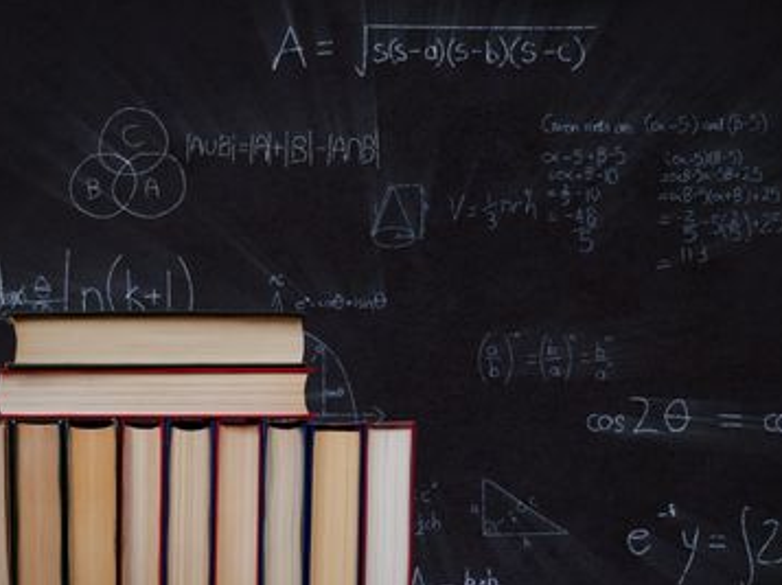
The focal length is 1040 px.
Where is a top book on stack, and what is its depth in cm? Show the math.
Pixel: (156, 366)
Edge pixels: (1, 371), (301, 364)
Size in pixels = sqrt((301 - 1)^2 + (371 - 364)^2) = 300 px
Actual size ≈ 20.5 cm
Depth = focal length * actual size / size in pixels = 1040 * 20.5 / 300 = 71.1 cm
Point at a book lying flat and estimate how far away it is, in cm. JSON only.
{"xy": [152, 391], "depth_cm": 70.2}
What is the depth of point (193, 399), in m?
0.696
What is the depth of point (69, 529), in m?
0.669
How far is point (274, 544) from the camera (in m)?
0.682
